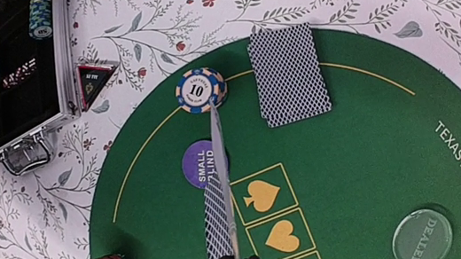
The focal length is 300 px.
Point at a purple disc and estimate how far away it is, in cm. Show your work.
Position in the image: (198, 163)
Endpoints: (195, 143), (202, 188)
Apparent size = √((202 − 195)² + (188 − 143)²) = 46 px
Real size ≈ 4.5 cm
Distance from the camera = focal length × real size / apparent size = 300 × 4.5 / 46 = 29.3 cm
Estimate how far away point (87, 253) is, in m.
0.312
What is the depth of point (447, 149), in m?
0.237
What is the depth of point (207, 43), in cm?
31.1
